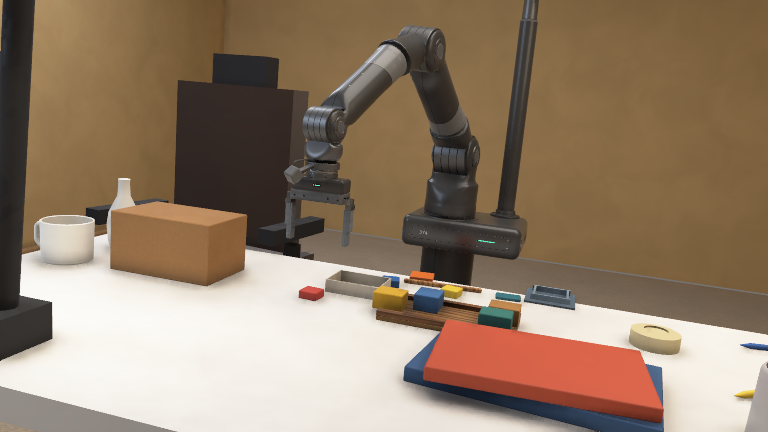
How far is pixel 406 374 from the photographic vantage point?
0.96 metres

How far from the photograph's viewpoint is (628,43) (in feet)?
15.58

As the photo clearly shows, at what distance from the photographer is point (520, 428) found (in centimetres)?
85.3

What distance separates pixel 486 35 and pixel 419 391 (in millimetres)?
4484

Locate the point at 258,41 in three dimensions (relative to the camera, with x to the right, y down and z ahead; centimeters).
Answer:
(-108.8, -151.2, 558.9)

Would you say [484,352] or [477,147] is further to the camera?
[477,147]

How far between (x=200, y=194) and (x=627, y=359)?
72.88 inches

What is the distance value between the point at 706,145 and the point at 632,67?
2.559 feet

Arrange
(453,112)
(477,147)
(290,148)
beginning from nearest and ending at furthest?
(453,112) < (477,147) < (290,148)

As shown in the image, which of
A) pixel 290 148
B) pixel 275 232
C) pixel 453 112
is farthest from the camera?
pixel 290 148

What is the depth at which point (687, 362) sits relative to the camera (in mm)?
1148

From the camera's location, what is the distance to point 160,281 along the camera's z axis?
1344 millimetres

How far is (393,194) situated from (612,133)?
179.5cm

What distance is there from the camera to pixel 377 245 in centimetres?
517.3

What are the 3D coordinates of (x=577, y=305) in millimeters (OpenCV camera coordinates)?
(432, 200, 1438)

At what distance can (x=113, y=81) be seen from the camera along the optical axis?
4418 mm

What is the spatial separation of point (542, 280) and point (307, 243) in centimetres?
179.6

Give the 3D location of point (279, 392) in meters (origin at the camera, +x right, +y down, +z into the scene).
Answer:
(-0.145, 0.245, 0.895)

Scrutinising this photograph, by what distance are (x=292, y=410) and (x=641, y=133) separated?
14.908ft

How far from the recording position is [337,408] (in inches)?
34.00

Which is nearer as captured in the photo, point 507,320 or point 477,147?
point 507,320

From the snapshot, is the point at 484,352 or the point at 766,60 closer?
the point at 484,352

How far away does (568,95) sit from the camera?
4.92 m
